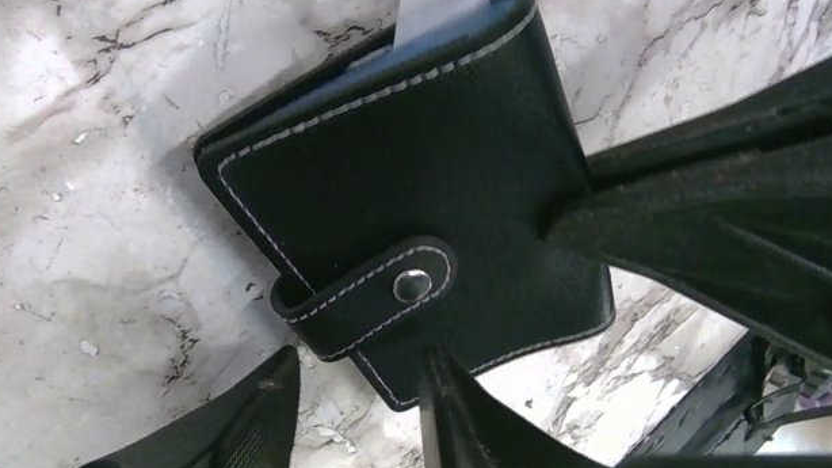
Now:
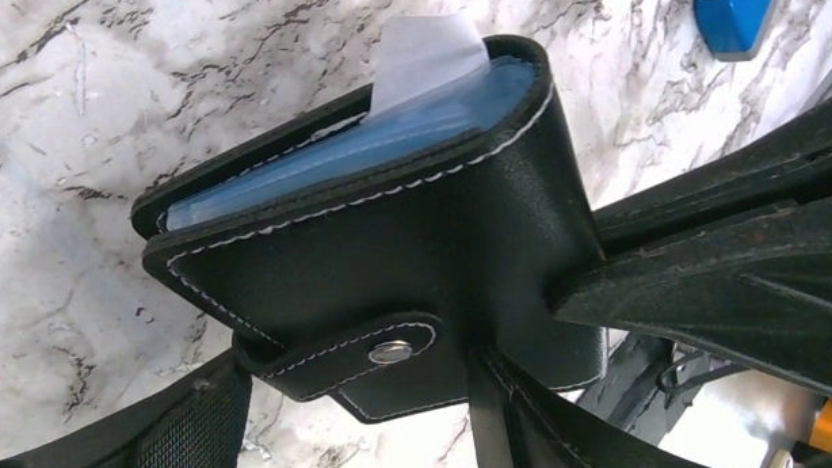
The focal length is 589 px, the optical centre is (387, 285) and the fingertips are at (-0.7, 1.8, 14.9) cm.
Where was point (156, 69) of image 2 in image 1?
[301, 26]
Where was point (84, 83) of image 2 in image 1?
[227, 34]
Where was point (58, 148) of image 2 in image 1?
[192, 103]
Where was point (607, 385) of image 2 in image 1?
[691, 410]
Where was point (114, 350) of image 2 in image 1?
[219, 325]
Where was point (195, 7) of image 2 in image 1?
out of view
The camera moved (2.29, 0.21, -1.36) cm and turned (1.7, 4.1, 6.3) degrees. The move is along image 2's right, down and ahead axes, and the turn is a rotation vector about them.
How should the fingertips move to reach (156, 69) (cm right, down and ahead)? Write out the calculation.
Match in image 1: (301, 26)
Lens distortion: small
Corrected for the turn = (301, 26) rotated by (-1.7, -4.1, -6.3) degrees = (232, 56)
Parallax in x = 232 - 156 = 76 px
Pixels from centre = 232 - 387 = -155 px
Depth = (focal length * move right - pixels from centre * move ahead) / parallax = (589 * 2.29 - (-155) * (-1.36)) / 76 = (1348.81 - 210.8) / 76 = 1138.01 / 76 = 15.0 cm
Right of the camera = (x - centre x) * depth / focal length = (156 - 387) * 15.0 / 589 = -5.9 cm
Down from the camera = (y - centre y) * depth / focal length = (69 - 285) * 15.0 / 589 = -5.5 cm
Offset = (right, down, depth) - fingertips = (-5.9, -5.5, 15.0) - (-0.7, 1.8, 14.9) = (-5.2, -7.3, 0.1) cm
Is that point where the fingertips would close? no
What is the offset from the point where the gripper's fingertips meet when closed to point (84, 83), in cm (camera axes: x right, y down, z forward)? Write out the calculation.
Match in image 1: (227, 34)
Lens distortion: small
Corrected for the turn = (227, 34) rotated by (-1.7, -4.1, -6.3) degrees = (157, 70)
Parallax in x = 157 - 84 = 73 px
Pixels from centre = 157 - 387 = -230 px
Depth = (focal length * move right - pixels from centre * move ahead) / parallax = (589 * 2.29 - (-230) * (-1.36)) / 73 = (1348.81 - 312.8) / 73 = 1036.01 / 73 = 14.2 cm
Right of the camera = (x - centre x) * depth / focal length = (84 - 387) * 14.2 / 589 = -7.3 cm
Down from the camera = (y - centre y) * depth / focal length = (83 - 285) * 14.2 / 589 = -4.9 cm
Offset = (right, down, depth) - fingertips = (-7.3, -4.9, 14.2) - (-0.7, 1.8, 14.9) = (-6.6, -6.7, -0.7) cm
Is that point where the fingertips would close? no
